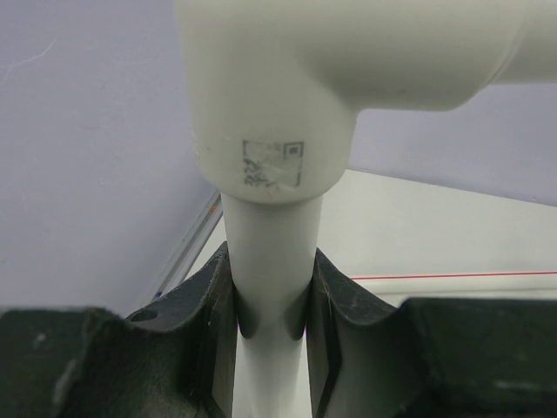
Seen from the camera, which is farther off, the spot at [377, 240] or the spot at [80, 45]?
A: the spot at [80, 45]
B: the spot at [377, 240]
B
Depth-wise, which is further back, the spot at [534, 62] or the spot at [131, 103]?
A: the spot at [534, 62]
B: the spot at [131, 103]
B
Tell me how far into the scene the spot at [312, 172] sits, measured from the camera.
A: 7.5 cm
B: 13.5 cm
A
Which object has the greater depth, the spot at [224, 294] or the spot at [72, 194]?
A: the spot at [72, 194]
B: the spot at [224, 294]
A
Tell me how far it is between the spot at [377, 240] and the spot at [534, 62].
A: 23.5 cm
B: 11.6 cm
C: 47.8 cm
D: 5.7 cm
C
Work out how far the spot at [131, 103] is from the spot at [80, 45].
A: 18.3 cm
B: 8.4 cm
B
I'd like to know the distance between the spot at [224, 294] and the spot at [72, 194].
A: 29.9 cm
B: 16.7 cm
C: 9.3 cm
A
